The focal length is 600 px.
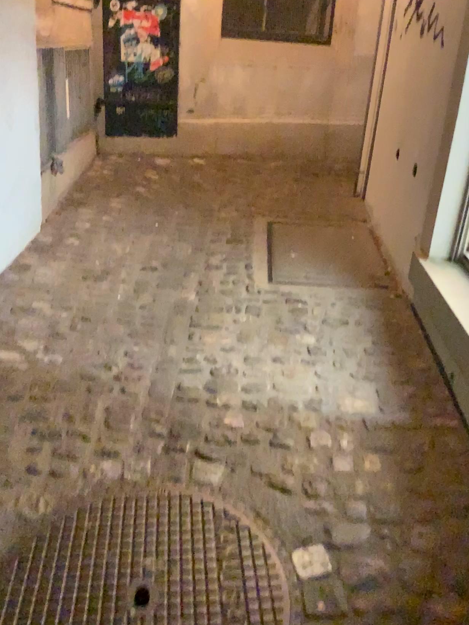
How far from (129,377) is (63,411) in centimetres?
29

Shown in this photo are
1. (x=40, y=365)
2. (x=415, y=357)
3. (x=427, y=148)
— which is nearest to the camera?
(x=40, y=365)

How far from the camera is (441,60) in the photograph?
2.55 metres

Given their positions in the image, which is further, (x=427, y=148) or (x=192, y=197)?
(x=192, y=197)

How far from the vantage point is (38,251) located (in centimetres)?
306

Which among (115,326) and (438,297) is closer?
(438,297)

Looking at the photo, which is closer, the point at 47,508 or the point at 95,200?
the point at 47,508

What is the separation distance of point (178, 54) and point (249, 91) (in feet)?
2.18

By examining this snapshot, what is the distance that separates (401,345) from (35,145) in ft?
6.58

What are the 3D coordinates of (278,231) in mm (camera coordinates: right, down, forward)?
(266, -489, 3630)

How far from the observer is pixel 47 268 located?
2.90 m

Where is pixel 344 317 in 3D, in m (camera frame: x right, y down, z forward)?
(0.49, 0.02, 2.68)

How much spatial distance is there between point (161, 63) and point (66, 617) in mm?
4144

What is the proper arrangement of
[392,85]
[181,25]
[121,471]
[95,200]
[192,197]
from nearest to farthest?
[121,471]
[392,85]
[95,200]
[192,197]
[181,25]

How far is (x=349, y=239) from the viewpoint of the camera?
3562 millimetres

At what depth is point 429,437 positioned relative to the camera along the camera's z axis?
76.7 inches

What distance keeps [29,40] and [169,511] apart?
2.26m

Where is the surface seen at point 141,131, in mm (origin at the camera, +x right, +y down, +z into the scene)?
(-735, -1428, 4739)

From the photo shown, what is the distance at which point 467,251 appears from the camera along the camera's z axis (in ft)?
8.09

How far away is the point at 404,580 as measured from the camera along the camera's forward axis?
1477mm

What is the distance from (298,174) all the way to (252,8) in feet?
4.36

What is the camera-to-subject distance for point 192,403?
2.11m

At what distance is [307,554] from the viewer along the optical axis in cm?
155
